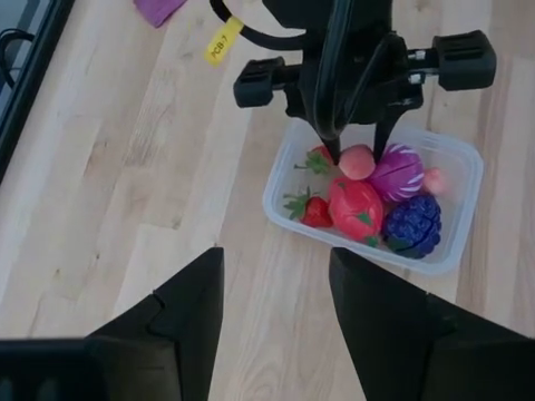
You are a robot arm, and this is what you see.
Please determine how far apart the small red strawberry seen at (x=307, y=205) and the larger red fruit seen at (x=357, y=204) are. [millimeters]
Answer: 52
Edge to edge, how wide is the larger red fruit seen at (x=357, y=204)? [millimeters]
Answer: 48
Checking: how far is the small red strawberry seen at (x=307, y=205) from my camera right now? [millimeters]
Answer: 351
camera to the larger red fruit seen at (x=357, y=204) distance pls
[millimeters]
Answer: 315
